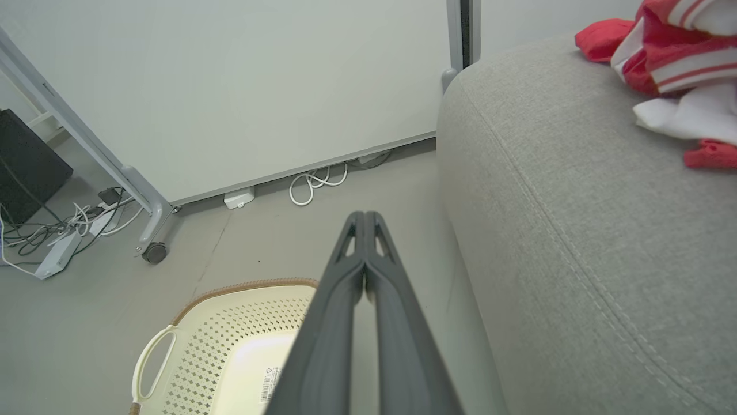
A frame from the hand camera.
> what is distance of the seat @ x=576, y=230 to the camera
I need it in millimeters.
Close to 189 mm.
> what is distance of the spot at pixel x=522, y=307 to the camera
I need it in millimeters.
Close to 216 mm.
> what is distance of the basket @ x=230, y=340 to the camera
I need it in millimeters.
Close to 549 mm.
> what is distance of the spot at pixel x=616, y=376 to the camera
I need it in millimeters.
Close to 144 mm.
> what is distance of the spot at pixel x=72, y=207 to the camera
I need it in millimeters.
Close to 1330 mm.
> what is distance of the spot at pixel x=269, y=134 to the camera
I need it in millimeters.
Close to 783 mm.
